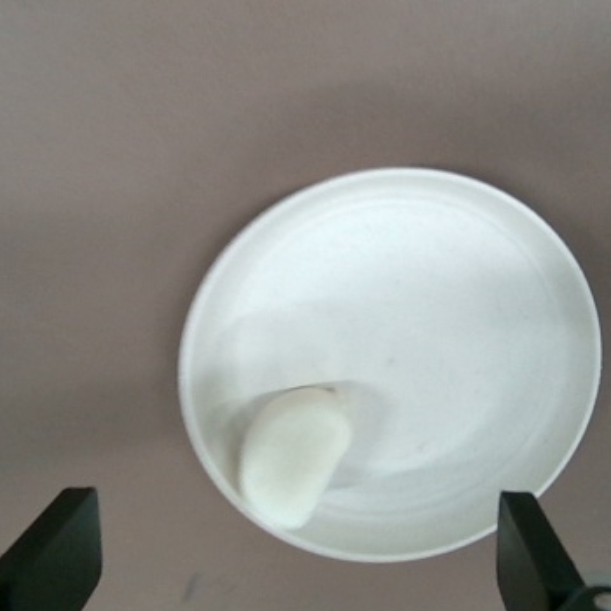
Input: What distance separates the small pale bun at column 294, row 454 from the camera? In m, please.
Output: about 0.305 m
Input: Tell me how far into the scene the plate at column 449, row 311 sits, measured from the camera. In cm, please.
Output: about 33.1 cm
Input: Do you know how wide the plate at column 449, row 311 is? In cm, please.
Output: about 20.1 cm
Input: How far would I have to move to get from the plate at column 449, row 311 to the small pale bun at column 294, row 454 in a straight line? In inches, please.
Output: about 4.0 in
